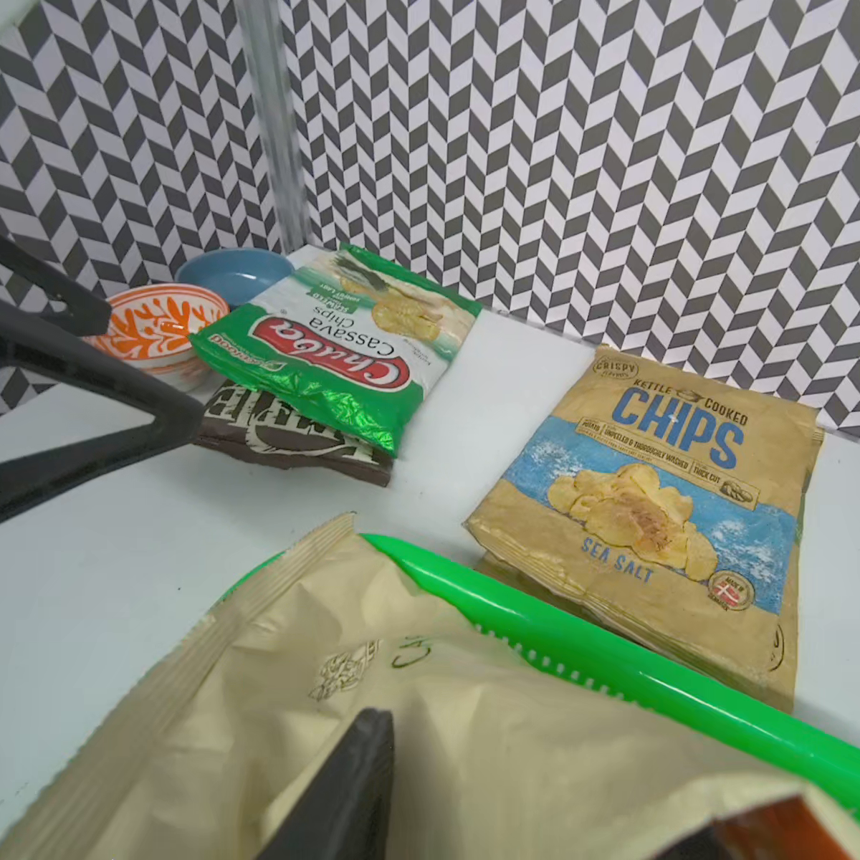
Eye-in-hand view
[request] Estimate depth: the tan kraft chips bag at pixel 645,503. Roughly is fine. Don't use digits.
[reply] Three hundred ninety-two millimetres.
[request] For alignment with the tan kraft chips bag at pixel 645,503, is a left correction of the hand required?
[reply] No.
